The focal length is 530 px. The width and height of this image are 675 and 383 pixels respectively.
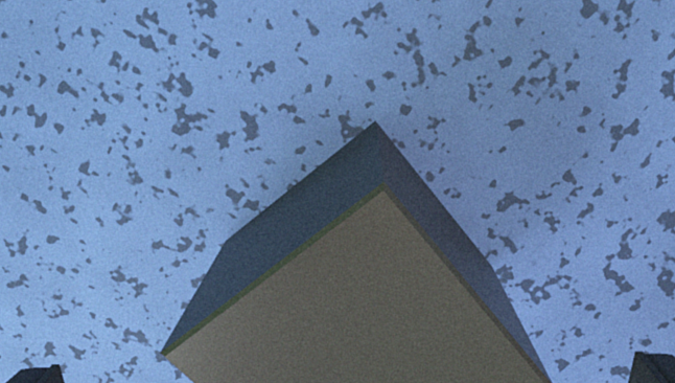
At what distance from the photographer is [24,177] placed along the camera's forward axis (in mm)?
158

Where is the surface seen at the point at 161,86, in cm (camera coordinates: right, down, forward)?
(-4.8, -2.9, 14.7)

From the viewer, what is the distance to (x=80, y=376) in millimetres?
180

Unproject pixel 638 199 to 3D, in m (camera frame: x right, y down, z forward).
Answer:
(0.090, 0.002, 0.152)

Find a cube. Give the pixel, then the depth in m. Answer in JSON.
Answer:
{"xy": [356, 320], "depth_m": 0.102}

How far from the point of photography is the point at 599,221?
0.507 ft

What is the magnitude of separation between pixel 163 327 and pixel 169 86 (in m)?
0.078

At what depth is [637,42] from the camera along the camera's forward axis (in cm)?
13.8

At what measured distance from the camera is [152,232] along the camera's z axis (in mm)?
162

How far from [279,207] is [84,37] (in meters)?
0.068

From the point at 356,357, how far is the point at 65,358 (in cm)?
12.1

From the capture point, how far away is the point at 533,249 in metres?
0.158

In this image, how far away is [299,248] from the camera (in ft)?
0.323

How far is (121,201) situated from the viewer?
15.9 cm
